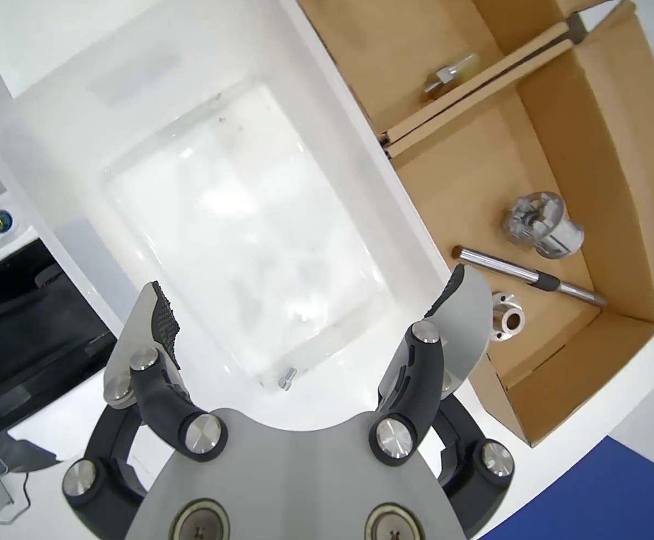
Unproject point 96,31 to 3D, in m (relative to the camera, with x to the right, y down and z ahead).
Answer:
(-0.199, -0.206, 0.185)

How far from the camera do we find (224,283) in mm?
245

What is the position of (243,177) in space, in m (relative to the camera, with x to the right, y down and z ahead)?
(-0.079, -0.085, 0.234)

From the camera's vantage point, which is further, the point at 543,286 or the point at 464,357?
the point at 543,286

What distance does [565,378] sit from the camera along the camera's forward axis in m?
0.294

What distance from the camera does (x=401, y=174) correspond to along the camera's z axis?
0.846 feet

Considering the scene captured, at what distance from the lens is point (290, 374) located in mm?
269

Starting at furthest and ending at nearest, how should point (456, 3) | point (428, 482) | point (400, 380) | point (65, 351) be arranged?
point (65, 351) > point (456, 3) > point (400, 380) > point (428, 482)

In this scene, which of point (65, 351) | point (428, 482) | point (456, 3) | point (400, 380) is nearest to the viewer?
point (428, 482)

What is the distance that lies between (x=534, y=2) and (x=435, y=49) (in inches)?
3.70

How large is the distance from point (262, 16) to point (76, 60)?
0.546ft

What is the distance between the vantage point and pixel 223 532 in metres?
0.047

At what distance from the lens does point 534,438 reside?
10.30 inches

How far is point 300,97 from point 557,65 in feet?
0.807

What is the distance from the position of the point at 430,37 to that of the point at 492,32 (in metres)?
0.074

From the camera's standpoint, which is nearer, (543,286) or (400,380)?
(400,380)

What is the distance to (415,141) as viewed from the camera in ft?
0.630

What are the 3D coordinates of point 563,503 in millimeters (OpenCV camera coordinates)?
(398, 391, 416)

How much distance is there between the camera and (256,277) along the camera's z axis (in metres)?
0.250

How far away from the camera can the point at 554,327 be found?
1.073 feet

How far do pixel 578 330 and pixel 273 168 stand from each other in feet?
1.398

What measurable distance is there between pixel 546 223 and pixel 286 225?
24.9cm
